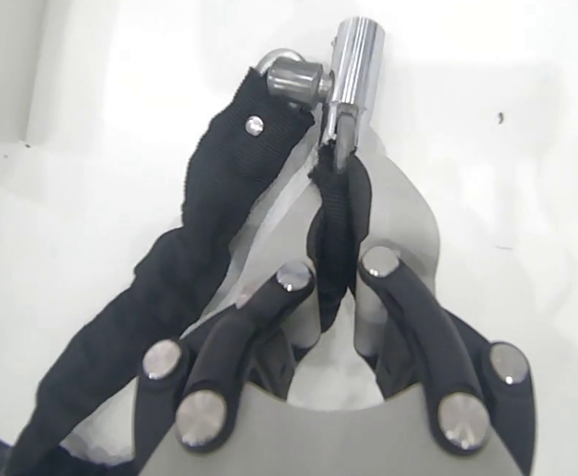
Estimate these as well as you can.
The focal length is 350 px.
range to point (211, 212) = 5in
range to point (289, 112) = 5in
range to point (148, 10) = 6in
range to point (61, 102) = 6in
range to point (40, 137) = 7in
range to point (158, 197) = 7in
